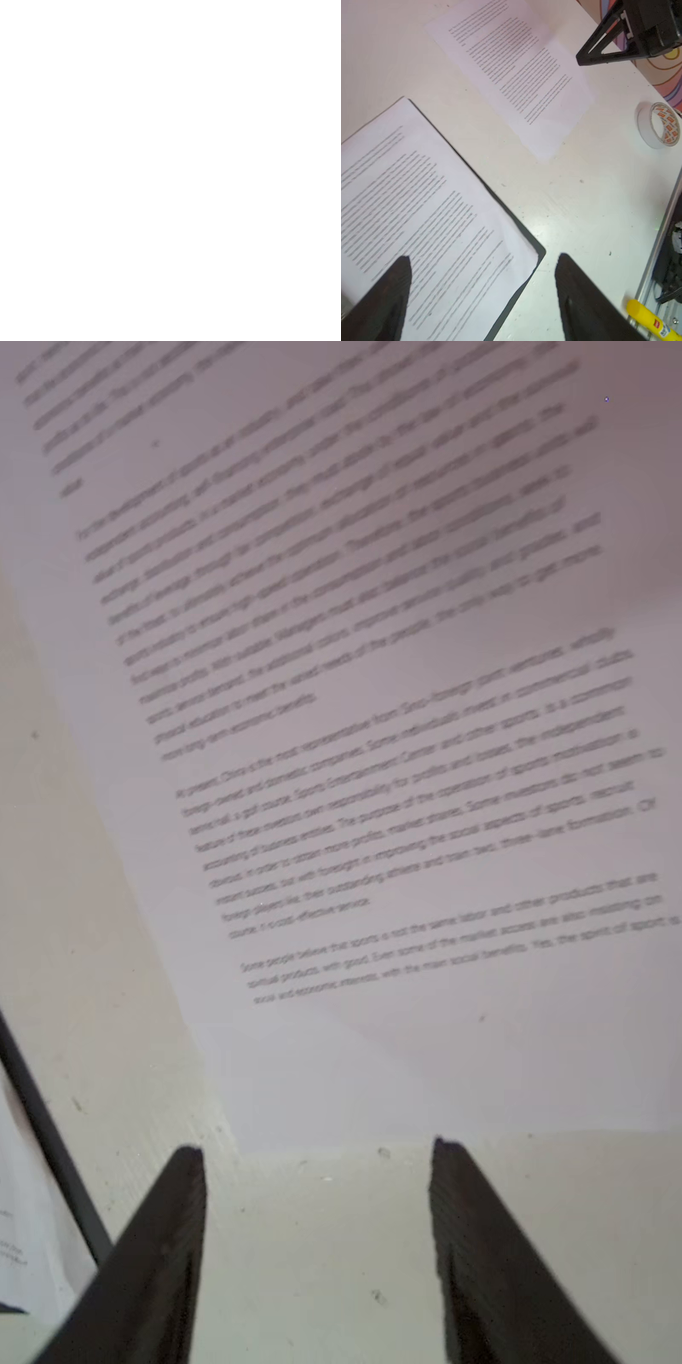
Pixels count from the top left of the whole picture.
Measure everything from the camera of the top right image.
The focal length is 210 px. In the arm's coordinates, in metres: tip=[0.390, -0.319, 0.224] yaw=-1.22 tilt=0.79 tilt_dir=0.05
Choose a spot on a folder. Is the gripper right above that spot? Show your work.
Folder: pixel (405, 208)
Spot straight below the gripper: (433, 233)
Offset right in the picture: about -0.038 m
Offset up in the picture: about 0.030 m
Picture right, in the arm's axes = (cos(yaw), sin(yaw)) = (cos(-1.22), sin(-1.22)) = (0.344, -0.939)
Picture up, in the arm's axes = (-sin(yaw), cos(yaw)) = (0.939, 0.344)
Move = offset right * picture right + offset up * picture up = -0.038 * (0.344, -0.939) + 0.030 * (0.939, 0.344) = (0.015, 0.046) m
New position = tip + move = (0.390, -0.319) + (0.015, 0.046) = (0.405, -0.273) m
Length of the move = sqrt(0.015^2 + 0.046^2) = 0.048 m
Lined up (within 0.02 m)? 0.048 >= 0.02, so no
